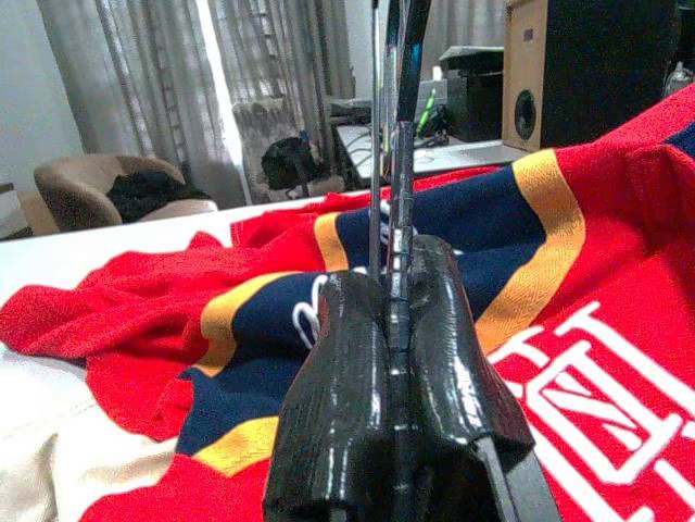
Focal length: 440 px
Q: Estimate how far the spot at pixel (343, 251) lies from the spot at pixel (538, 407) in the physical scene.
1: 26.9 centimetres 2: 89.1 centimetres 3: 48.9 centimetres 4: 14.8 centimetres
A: 4
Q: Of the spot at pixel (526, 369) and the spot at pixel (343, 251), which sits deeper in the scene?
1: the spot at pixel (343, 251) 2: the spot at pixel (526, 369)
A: 1
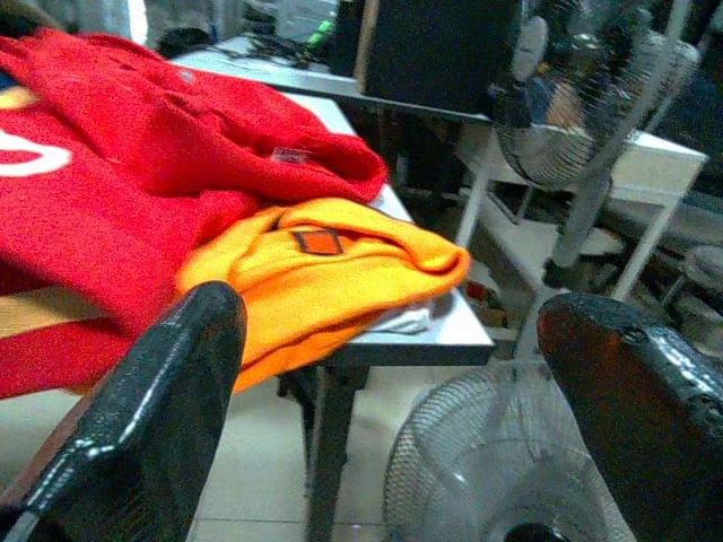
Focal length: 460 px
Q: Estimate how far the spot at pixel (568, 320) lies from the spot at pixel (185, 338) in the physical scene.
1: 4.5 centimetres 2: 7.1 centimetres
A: 2
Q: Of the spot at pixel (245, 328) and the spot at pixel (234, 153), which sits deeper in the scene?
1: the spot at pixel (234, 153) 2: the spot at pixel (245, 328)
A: 1
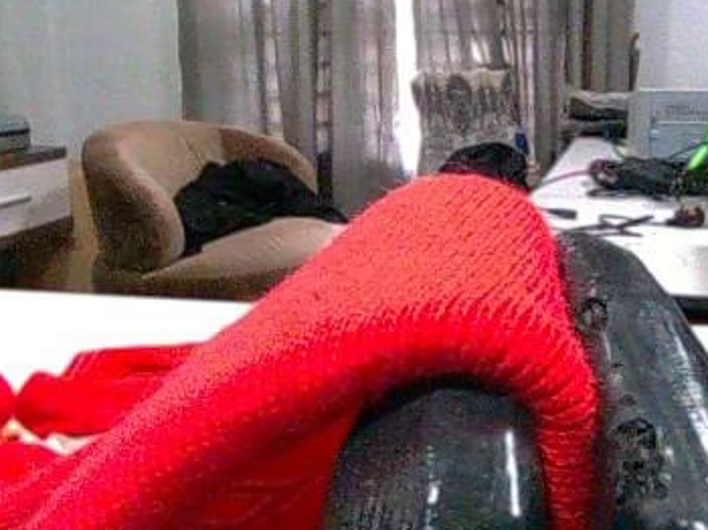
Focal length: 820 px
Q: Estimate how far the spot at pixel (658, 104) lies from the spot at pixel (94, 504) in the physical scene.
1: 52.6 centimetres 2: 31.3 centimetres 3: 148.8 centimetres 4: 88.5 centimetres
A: 3
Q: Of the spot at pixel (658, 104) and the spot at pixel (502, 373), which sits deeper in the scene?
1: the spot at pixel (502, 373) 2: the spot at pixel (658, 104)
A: 2
